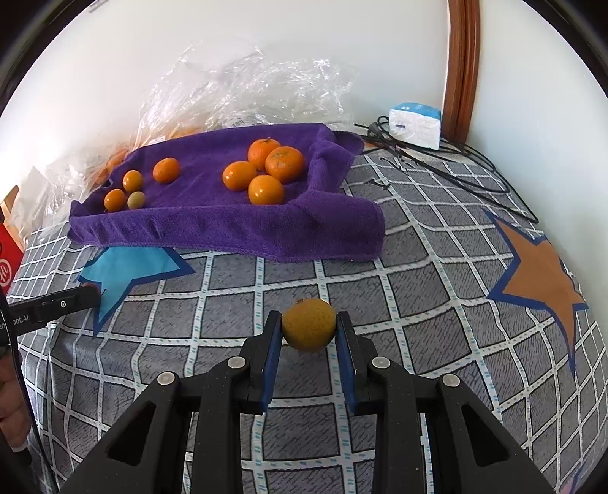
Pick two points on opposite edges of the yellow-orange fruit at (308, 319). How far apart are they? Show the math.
Actual size: about 2.7 cm
Edge pixels: (308, 298), (308, 352)
Size in pixels = 352 - 298 = 54 px
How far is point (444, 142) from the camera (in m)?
0.38
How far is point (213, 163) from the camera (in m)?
0.29
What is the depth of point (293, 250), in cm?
17.0
